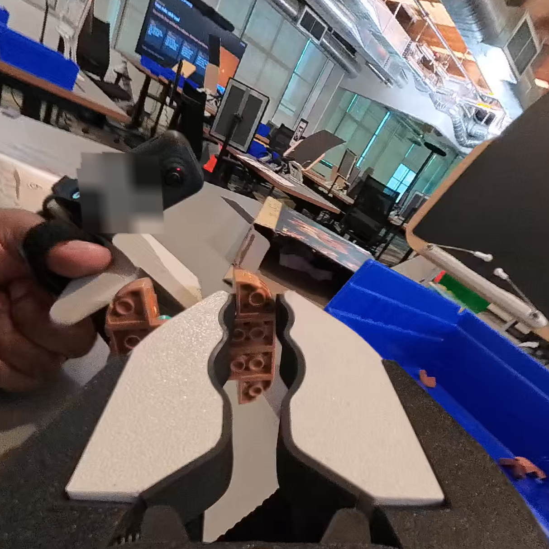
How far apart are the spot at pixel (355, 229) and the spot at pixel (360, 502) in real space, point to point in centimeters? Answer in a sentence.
That's roughly 450.0 cm.
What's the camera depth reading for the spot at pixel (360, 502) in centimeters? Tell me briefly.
Somewhere near 6.0 cm.
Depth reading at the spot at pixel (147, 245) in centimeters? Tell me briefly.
16.5 cm or so.
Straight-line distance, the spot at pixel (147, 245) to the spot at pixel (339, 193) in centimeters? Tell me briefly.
approx 503.4 cm
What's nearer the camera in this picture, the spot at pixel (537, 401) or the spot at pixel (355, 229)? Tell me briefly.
The spot at pixel (537, 401).
